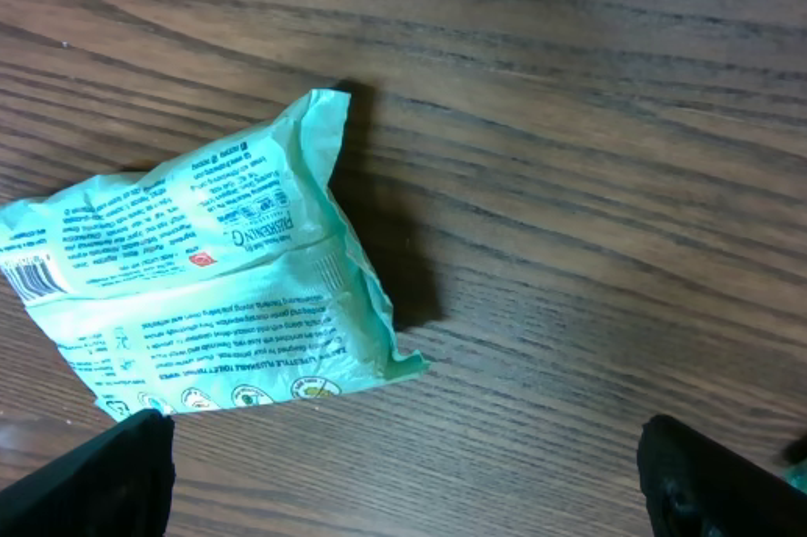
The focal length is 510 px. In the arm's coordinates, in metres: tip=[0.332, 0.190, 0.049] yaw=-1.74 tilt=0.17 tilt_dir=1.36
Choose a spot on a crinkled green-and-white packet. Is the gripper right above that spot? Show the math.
Crinkled green-and-white packet: at (189, 272)
Where the gripper would land: (451, 297)
Gap right in the picture ~ -0.064 m
Gap up in the picture ~ 0.013 m
Picture right, in the arm's axes = (cos(yaw), sin(yaw)) = (cos(-1.74), sin(-1.74)) = (-0.168, -0.986)
Picture up, in the arm's axes = (-sin(yaw), cos(yaw)) = (0.986, -0.168)
Move = gap right * picture right + gap up * picture up = -0.064 * (-0.168, -0.986) + 0.013 * (0.986, -0.168) = (0.024, 0.061) m
Goal = tip + move = (0.332, 0.190) + (0.024, 0.061) = (0.356, 0.251) m
Length of the move = sqrt(0.024**2 + 0.061**2) = 0.066 m
Lined up (within 0.02 m)? 0.066 >= 0.02, so no
